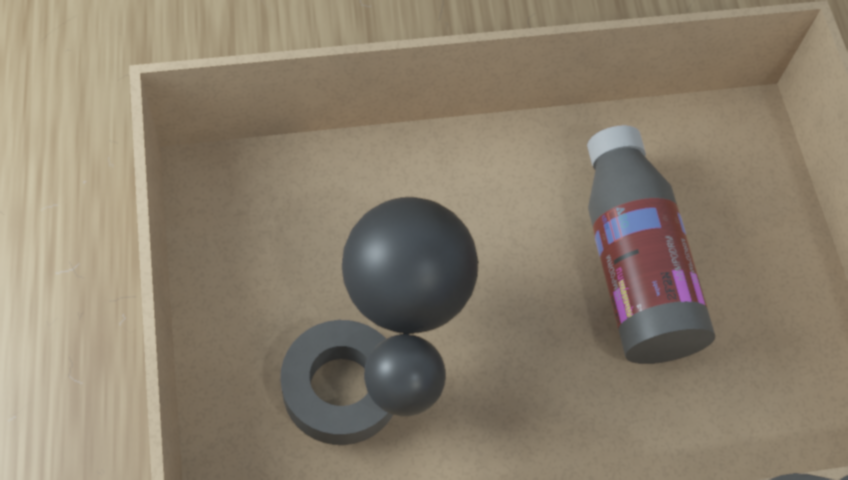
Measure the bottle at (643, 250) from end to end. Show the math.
Real span ~ 13.0 cm
Edges: (609, 128), (674, 359)
Span in the image = sqrt((674 - 609)**2 + (359 - 128)**2) = 240 px
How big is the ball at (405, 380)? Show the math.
Real span ~ 3.9 cm
Edges: (405, 334), (405, 416)
Span in the image = 416 - 334 = 82 px
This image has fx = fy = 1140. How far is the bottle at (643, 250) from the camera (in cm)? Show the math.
Depth = focal length * real span / span in the image = 1140 * 13.0 / 240 = 61.8 cm
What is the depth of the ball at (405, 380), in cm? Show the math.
Depth = focal length * real span / span in the image = 1140 * 3.9 / 82 = 54.2 cm
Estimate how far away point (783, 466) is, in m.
0.58
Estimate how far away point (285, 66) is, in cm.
59.7
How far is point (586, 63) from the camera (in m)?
0.64
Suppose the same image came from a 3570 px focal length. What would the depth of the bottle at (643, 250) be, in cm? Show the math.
Depth = focal length * real span / span in the image = 3570 * 13.0 / 240 = 193.4 cm
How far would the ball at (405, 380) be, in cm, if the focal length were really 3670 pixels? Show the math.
Depth = focal length * real span / span in the image = 3670 * 3.9 / 82 = 174.5 cm
